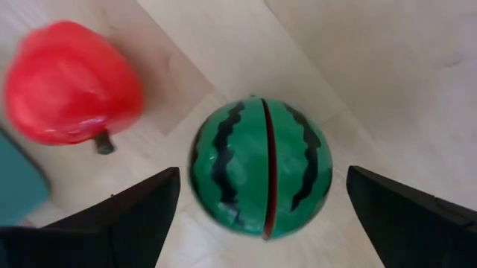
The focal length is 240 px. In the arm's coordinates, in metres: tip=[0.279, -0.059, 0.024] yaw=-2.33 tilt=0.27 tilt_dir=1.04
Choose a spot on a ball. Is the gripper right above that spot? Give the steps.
Ball: pixel (259, 167)
Spot straight below the gripper: (262, 175)
Error right in the image ≈ 0.003 m
Error up in the image ≈ 0.019 m
Image right, in the arm's axes = (cos(yaw), sin(yaw)) = (cos(-2.33), sin(-2.33)) = (-0.688, -0.725)
Image up, in the arm's axes = (-sin(yaw), cos(yaw)) = (0.725, -0.688)
Move = error right × image right + error up × image up = 0.003 × (-0.688, -0.725) + 0.019 × (0.725, -0.688) = (0.012, -0.015) m
Goal = tip + move = (0.279, -0.059) + (0.012, -0.015) = (0.291, -0.074) m
Length of the move = √(0.012² + (-0.015)²) = 0.019 m
Lined up (within 0.02 m)? 0.019 < 0.02, so yes
